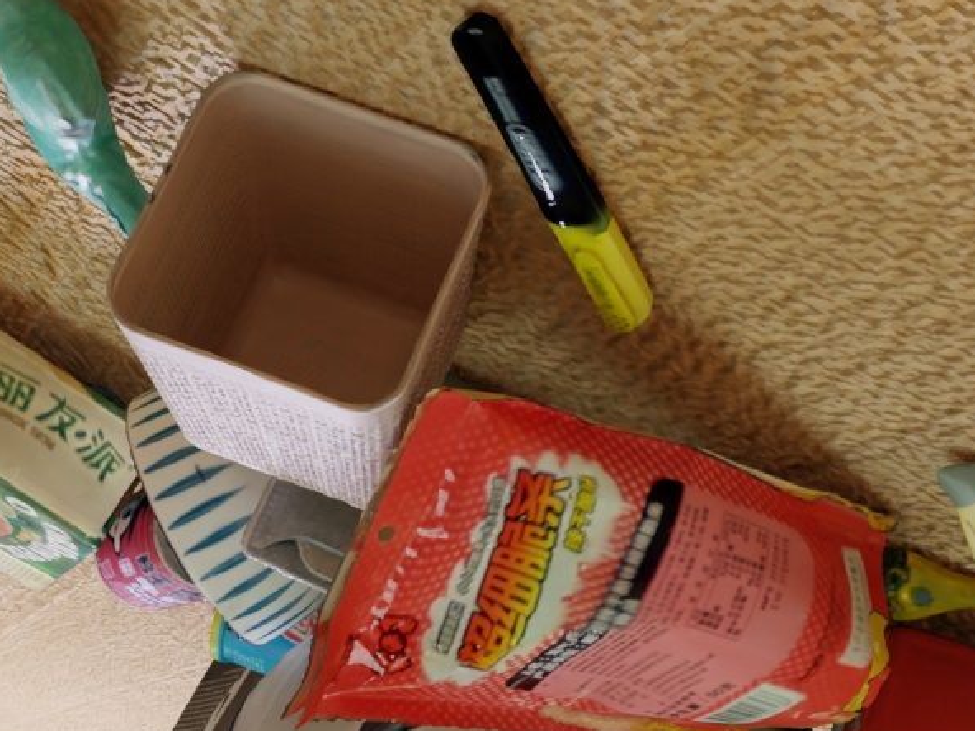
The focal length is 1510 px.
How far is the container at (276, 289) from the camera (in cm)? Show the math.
Edge pixels: (364, 107), (234, 463)
Actual size ≈ 11.9 cm
Size in the image = √((364 - 234)² + (463 - 107)²) = 379 px
Depth = focal length · actual size / size in the image = 1510 · 11.9 / 379 = 47.4 cm
